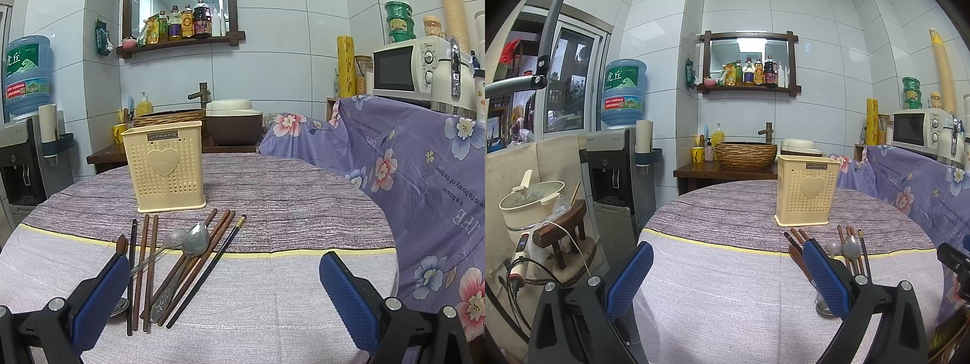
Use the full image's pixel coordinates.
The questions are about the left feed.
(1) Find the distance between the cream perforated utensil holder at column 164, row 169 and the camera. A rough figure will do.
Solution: 41cm.
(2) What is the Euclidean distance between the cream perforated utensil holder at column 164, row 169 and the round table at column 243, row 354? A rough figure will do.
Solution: 32cm.
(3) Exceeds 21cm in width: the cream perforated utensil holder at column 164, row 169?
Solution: No.
